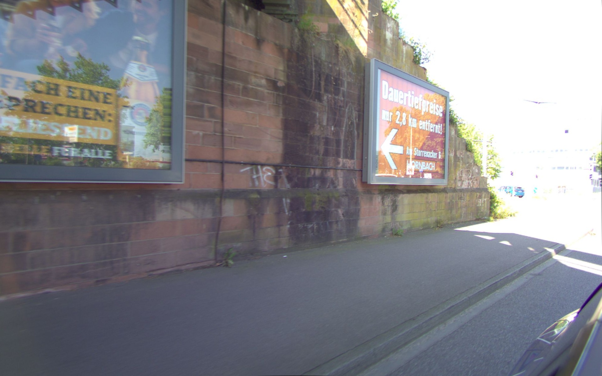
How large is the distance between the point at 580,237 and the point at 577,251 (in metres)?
2.29

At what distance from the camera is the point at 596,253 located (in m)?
6.99

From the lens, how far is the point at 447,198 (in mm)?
10302

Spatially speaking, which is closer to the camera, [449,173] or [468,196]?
[449,173]

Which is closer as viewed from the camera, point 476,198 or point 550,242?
point 550,242

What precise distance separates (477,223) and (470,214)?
0.72 m

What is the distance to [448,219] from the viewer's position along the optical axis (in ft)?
31.8

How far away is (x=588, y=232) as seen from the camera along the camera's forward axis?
388 inches

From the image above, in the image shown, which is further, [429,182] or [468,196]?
[429,182]

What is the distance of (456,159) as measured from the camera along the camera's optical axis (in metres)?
10.2

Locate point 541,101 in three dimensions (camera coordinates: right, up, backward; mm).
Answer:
(25817, 8470, -32781)

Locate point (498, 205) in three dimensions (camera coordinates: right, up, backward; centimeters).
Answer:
(839, -86, -1296)

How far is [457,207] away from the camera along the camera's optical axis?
1068 centimetres

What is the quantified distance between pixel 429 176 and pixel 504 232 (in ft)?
162

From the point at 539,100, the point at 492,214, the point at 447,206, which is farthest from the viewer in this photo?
the point at 539,100

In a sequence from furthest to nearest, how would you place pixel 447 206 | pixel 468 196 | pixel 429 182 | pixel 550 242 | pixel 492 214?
pixel 429 182
pixel 492 214
pixel 468 196
pixel 447 206
pixel 550 242

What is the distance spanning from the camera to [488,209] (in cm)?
1205

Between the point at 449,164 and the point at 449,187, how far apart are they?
1.06 m

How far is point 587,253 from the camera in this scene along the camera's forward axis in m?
6.86

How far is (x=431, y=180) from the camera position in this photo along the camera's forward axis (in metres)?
55.2

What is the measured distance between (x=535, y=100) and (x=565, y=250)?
3306 cm

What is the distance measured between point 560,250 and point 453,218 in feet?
11.5

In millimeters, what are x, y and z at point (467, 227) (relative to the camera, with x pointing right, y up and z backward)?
(5409, -1297, -9859)
